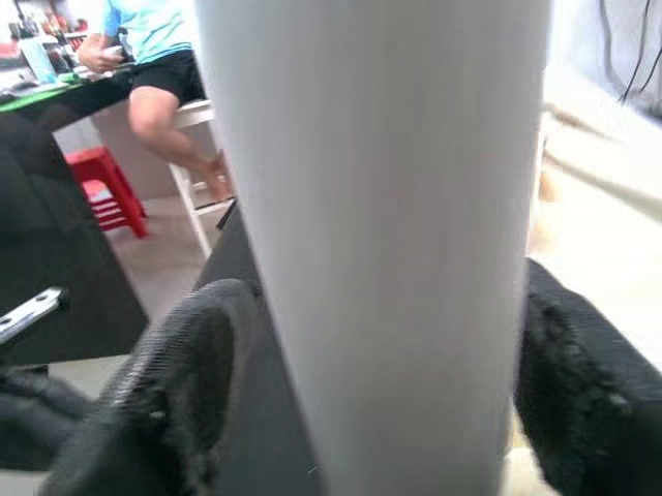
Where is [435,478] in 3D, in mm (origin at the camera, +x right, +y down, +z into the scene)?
(15, 36, 66)

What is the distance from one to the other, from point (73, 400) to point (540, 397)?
187 mm

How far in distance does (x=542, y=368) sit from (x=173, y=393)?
57 millimetres

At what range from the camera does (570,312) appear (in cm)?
6.7

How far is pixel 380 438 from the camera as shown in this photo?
0.063 m

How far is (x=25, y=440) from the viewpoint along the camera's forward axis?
16.5cm

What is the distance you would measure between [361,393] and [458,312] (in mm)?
18

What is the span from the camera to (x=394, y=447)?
6.3 centimetres

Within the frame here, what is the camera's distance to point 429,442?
62 millimetres

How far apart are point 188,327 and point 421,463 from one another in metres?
0.043

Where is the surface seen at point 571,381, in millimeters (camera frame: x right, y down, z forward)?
(35, 20, 63)

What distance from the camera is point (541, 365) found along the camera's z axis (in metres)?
0.068

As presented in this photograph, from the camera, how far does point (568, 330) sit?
6.4 centimetres

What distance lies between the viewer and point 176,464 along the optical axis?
62mm

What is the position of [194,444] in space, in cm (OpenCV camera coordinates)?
(-2.2, 3.0, 6.5)

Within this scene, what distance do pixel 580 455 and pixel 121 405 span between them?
0.066m

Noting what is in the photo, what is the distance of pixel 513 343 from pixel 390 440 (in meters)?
0.023

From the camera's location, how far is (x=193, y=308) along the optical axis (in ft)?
0.248
